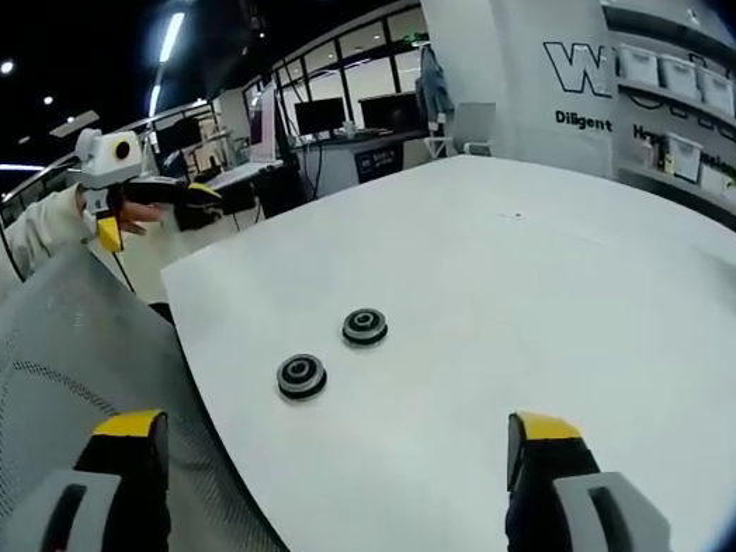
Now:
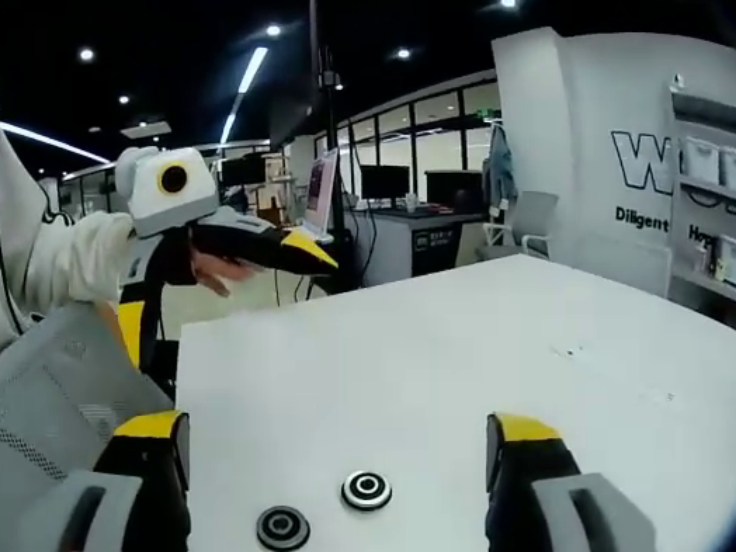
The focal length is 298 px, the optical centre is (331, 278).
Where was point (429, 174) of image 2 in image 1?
[363, 102]
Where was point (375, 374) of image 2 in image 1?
[346, 251]
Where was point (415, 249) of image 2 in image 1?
[360, 171]
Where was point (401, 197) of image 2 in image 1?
[338, 127]
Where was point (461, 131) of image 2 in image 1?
[390, 57]
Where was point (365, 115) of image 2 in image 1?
[291, 58]
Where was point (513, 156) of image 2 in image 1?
[445, 73]
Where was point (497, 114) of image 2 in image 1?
[425, 37]
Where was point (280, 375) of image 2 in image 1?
[262, 272]
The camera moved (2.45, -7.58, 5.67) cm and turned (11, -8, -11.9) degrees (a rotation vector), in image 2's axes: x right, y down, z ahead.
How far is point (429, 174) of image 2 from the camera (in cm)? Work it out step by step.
Same point in image 1: (363, 102)
Lens distortion: too large to triangulate
Depth ≈ 349.6 cm
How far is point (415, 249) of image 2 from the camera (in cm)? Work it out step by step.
Same point in image 1: (360, 171)
Lens distortion: small
Without the rotation = (360, 171) rotated by (-11, 8, 11.9) degrees = (416, 242)
Shift in y = 242 - 249 = -7 px, too small to triangulate
Depth ≈ 219.0 cm
